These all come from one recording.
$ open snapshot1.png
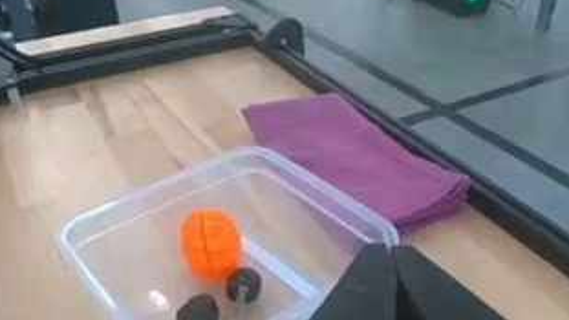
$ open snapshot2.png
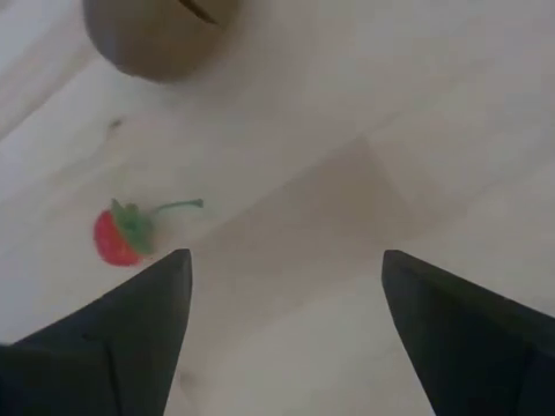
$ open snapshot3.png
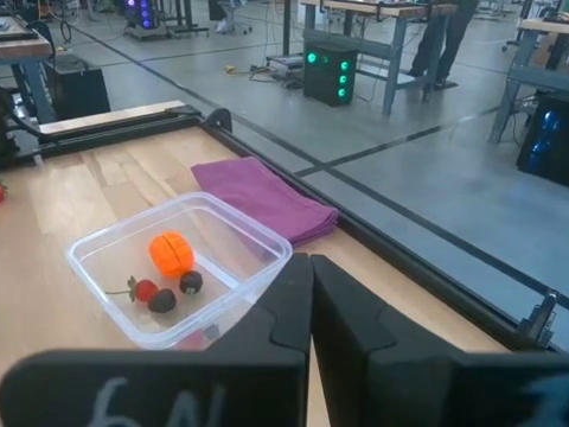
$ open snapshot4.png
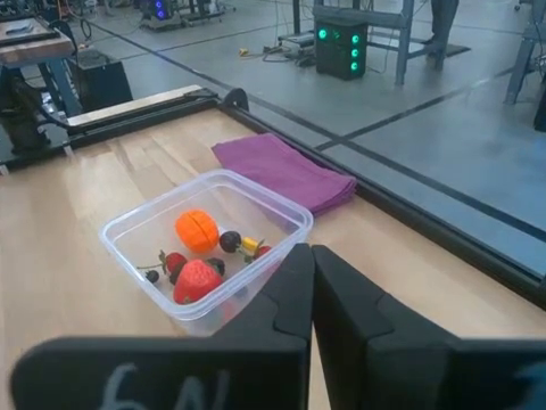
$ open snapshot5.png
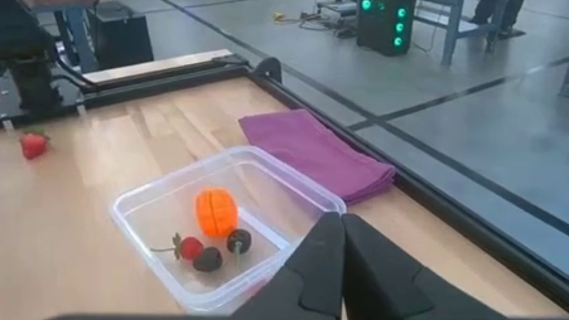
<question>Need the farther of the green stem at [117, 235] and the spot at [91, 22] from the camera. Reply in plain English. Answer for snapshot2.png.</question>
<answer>Farther: the green stem at [117, 235]</answer>
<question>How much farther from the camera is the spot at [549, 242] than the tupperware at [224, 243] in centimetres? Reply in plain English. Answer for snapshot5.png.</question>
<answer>117.7cm more distance.</answer>
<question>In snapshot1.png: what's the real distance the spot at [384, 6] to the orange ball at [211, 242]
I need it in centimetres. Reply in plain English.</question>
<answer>That's roughly 346.1cm.</answer>
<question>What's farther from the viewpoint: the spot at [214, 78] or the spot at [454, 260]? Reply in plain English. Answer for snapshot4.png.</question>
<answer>Farther: the spot at [214, 78]</answer>
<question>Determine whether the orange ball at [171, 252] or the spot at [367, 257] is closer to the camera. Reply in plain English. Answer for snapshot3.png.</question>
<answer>The orange ball at [171, 252].</answer>
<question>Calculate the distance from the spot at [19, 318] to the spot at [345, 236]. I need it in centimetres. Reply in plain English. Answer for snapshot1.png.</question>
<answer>Straight line: 23.3cm.</answer>
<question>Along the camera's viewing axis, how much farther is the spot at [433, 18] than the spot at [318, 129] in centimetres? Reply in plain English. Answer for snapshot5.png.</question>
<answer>298.1cm farther.</answer>
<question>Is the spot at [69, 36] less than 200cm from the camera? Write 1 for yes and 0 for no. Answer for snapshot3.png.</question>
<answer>0</answer>
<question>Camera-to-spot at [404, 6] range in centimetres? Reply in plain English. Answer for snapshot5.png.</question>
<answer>That's 325.4cm.</answer>
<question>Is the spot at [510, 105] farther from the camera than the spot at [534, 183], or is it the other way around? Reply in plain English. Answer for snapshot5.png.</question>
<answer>The spot at [510, 105] is deeper.</answer>
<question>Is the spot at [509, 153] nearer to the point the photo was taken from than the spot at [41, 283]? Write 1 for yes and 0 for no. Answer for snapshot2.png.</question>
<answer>1</answer>
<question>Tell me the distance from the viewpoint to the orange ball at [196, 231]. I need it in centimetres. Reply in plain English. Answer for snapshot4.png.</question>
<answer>It's 41.1cm away.</answer>
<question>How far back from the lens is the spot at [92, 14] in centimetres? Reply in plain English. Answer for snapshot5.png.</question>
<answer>I'd say 243.6cm.</answer>
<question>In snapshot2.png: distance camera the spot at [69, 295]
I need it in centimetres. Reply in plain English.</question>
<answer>Maybe 17.0cm.</answer>
